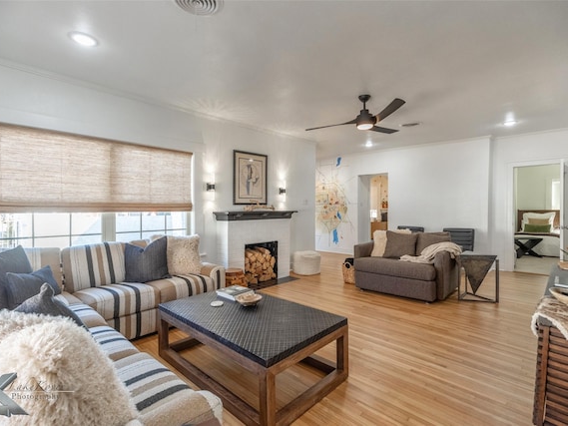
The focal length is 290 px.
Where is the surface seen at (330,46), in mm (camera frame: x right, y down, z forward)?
(397, -1408, 2433)

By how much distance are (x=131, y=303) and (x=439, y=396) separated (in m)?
2.56

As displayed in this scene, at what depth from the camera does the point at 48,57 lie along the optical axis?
268cm

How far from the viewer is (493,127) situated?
489 cm

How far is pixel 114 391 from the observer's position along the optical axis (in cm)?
83

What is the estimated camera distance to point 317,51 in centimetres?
251

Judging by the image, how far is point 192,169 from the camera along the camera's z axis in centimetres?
420

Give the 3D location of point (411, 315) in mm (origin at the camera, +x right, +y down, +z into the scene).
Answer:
(1462, 1176, 3282)

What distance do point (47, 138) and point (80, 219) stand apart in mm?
914

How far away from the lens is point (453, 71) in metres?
2.85

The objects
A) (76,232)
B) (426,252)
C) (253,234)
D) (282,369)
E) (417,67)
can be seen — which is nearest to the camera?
(282,369)

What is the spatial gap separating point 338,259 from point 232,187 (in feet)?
11.4

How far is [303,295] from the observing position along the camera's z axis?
13.4 feet

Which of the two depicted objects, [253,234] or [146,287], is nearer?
[146,287]

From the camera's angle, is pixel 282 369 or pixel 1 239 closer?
pixel 282 369

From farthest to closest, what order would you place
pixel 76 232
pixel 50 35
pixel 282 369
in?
1. pixel 76 232
2. pixel 50 35
3. pixel 282 369

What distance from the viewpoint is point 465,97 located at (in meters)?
3.54

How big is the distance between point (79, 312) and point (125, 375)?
1134 mm

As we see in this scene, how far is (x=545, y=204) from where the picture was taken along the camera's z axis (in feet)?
24.7

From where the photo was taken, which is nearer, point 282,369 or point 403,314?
point 282,369

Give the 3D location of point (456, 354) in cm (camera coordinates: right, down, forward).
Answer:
(144, 118, 238)

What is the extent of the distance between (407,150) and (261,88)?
452 cm

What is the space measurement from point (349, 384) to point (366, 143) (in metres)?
5.14
